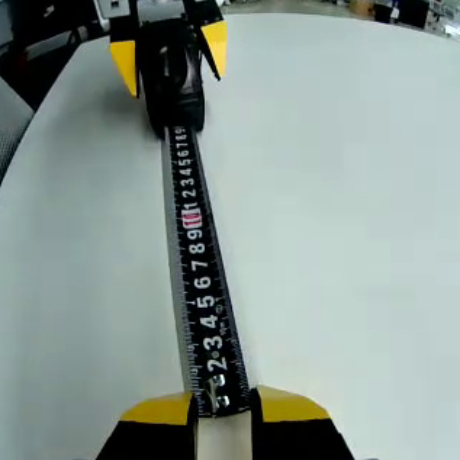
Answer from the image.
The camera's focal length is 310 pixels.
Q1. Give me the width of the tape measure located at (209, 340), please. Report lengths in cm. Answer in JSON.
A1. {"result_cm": 2.5}

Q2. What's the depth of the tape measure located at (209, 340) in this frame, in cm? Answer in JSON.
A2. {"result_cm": 13.3}

